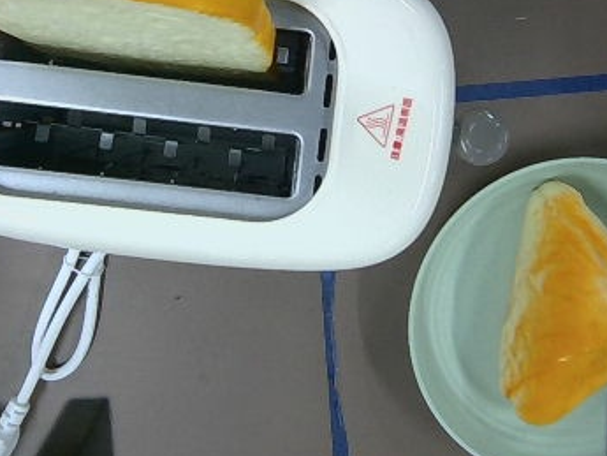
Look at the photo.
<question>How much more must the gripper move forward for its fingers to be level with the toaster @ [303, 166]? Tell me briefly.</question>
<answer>Along the gripper's pointing direction, the toaster @ [303, 166] lies ahead of the fingertips by 6.8 inches.</answer>
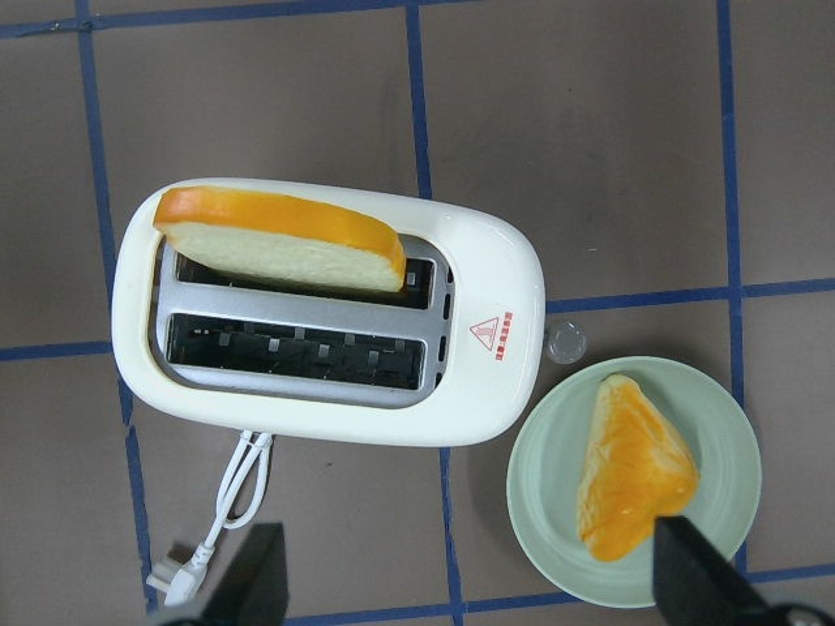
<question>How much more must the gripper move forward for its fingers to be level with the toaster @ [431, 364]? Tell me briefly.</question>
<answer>Along the gripper's pointing direction, the toaster @ [431, 364] lies ahead of the fingertips by 6.2 inches.</answer>
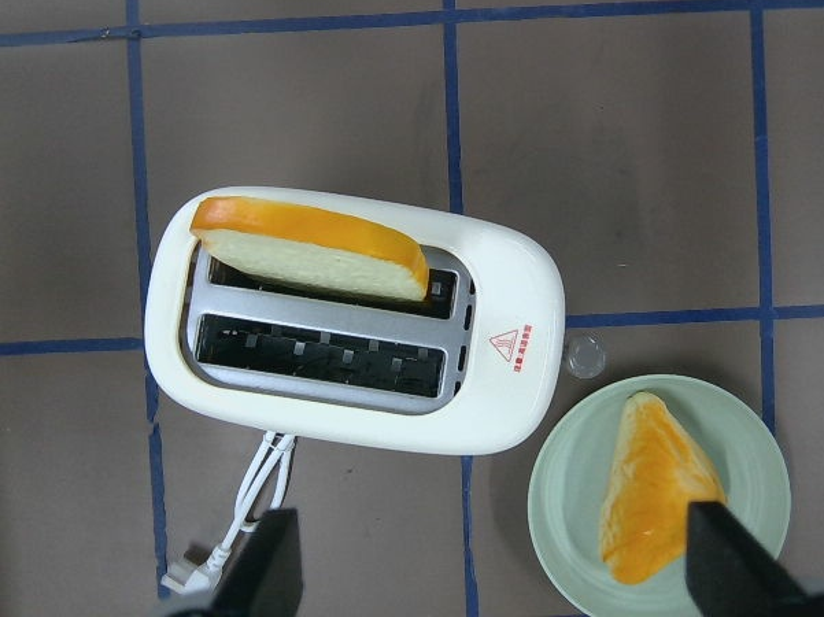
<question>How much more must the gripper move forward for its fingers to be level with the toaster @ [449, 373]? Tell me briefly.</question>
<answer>Along the gripper's pointing direction, the toaster @ [449, 373] lies ahead of the fingertips by 7.0 inches.</answer>
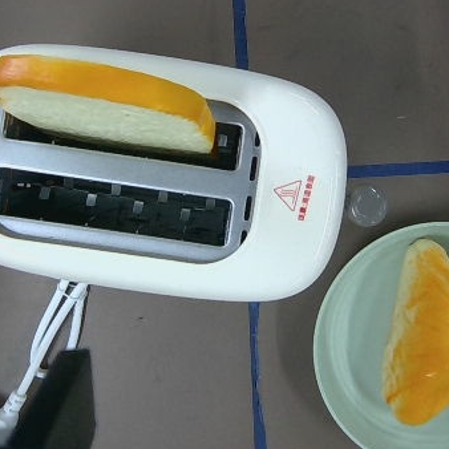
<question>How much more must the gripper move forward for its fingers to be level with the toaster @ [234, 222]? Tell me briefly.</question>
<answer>Along the gripper's pointing direction, the toaster @ [234, 222] lies ahead of the fingertips by 7.1 inches.</answer>
